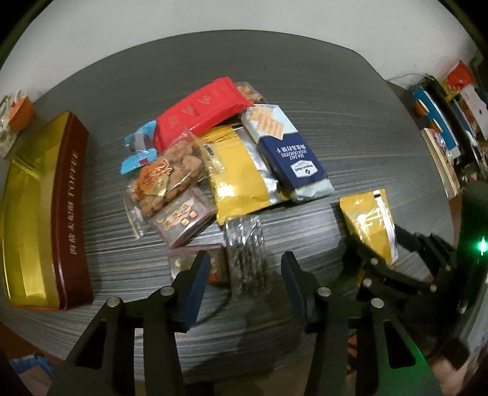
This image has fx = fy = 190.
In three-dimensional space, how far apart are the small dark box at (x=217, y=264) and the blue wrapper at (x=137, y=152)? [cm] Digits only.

14.3

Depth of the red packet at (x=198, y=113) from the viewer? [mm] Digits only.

183

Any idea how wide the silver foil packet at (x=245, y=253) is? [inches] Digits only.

1.2

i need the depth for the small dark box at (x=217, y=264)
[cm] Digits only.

14.9

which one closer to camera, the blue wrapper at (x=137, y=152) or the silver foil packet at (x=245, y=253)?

silver foil packet

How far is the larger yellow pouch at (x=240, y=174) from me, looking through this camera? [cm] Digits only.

18.3

